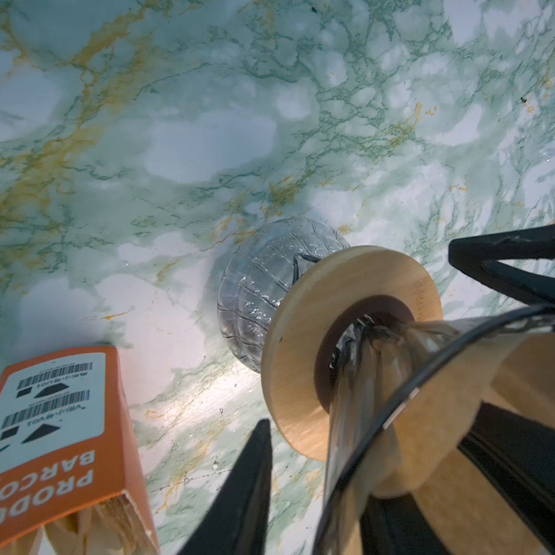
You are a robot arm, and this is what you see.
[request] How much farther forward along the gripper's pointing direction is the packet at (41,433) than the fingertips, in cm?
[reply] Roughly 2.1 centimeters.
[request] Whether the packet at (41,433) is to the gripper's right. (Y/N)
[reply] N.
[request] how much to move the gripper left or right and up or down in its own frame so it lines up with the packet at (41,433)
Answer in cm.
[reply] 10.7 centimeters to the left / 2.7 centimeters down.
